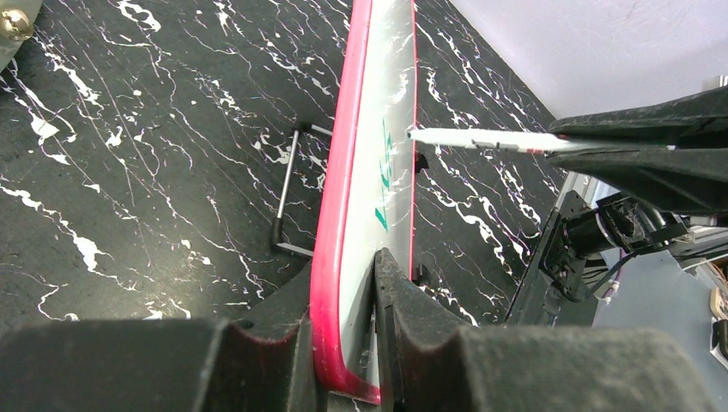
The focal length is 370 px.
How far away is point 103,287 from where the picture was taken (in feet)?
0.87

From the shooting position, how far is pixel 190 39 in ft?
1.25

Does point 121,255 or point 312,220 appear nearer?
point 121,255

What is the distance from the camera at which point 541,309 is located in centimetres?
48.1

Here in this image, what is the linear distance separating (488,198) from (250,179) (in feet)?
1.08

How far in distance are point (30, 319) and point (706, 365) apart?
0.92 metres

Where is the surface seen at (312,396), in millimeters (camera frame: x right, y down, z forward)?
(-9, 39, 76)

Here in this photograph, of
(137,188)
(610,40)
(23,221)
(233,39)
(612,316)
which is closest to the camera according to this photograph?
(23,221)

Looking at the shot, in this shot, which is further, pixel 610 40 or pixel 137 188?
pixel 610 40

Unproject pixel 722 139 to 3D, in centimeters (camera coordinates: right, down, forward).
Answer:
(15.8, -3.0, 15.9)

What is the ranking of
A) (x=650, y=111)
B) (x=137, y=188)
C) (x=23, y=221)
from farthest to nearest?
(x=137, y=188) → (x=23, y=221) → (x=650, y=111)

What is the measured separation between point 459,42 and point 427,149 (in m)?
0.28

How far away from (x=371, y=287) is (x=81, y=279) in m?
0.25

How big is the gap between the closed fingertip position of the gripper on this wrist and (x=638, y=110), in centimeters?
14.8

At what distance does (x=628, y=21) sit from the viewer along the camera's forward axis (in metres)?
0.59

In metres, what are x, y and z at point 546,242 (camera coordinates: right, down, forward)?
(0.274, 0.047, 0.534)

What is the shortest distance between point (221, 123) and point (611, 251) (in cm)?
60.9

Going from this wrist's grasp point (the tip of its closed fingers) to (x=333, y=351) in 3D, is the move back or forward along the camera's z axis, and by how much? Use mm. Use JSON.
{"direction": "back", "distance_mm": 64}

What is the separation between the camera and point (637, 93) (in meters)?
0.64

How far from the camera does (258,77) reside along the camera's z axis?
40.5 centimetres

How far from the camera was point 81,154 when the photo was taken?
29.2cm

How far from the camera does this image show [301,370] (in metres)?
0.07

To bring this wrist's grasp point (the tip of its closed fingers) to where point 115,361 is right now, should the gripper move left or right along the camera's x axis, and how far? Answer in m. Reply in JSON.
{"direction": "left", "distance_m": 0.019}

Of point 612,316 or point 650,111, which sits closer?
point 650,111

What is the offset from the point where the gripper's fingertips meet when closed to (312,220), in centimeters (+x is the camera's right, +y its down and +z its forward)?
(-4.3, -0.7, 22.2)

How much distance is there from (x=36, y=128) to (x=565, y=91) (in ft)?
2.58

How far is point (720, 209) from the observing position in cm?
17.9
